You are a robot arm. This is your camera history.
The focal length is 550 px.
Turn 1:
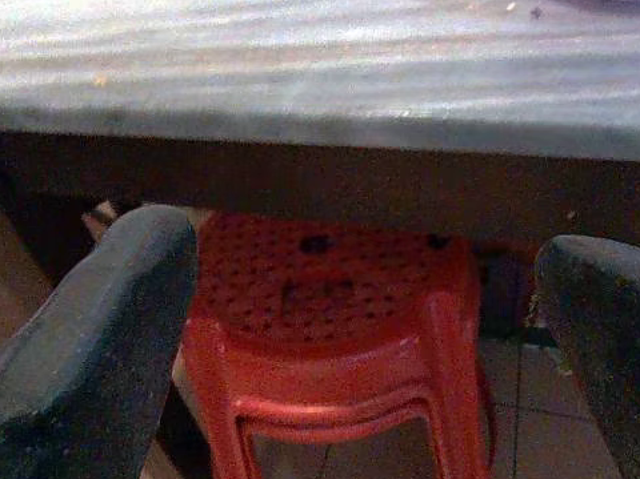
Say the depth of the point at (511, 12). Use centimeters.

~25.3 cm

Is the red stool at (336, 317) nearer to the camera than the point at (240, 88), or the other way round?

the point at (240, 88)

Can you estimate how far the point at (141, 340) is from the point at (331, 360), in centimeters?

~38.2 cm

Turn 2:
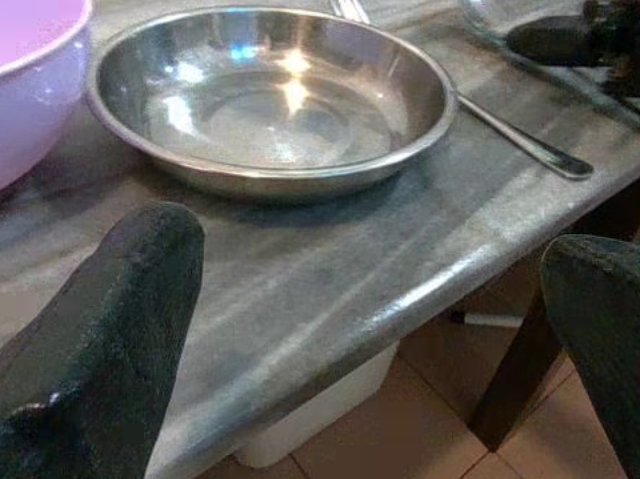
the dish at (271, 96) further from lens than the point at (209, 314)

yes

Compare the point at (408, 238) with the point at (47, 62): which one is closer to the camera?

the point at (47, 62)

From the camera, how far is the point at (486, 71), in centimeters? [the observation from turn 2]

~32.3 cm

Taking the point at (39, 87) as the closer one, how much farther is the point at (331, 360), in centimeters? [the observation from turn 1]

~16.9 cm

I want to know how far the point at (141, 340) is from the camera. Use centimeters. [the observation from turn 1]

~7.6 cm

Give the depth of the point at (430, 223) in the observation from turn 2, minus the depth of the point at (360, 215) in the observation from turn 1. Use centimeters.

-5.6 cm

